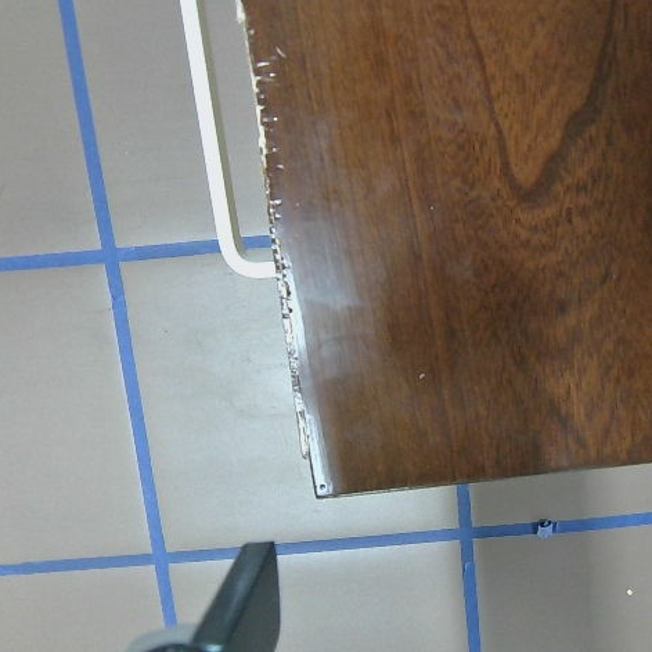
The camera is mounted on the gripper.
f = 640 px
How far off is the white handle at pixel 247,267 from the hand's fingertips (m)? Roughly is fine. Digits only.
0.19
